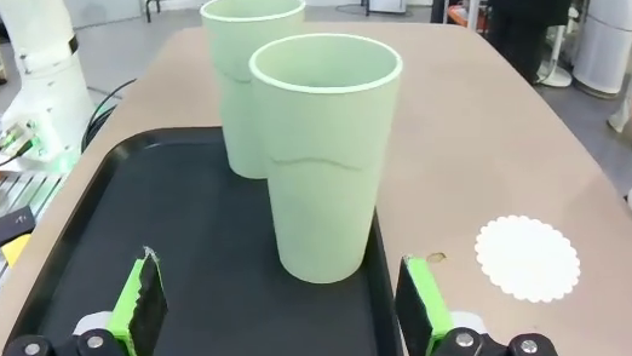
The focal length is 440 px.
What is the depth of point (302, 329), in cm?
27.2
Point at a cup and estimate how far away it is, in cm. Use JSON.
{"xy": [333, 142], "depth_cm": 22.8}
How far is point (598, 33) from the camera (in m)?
2.21
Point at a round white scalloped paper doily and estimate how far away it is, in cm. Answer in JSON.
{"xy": [527, 257], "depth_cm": 31.2}
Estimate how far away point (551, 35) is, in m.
2.49
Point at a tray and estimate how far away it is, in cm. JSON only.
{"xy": [254, 338], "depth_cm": 26.7}
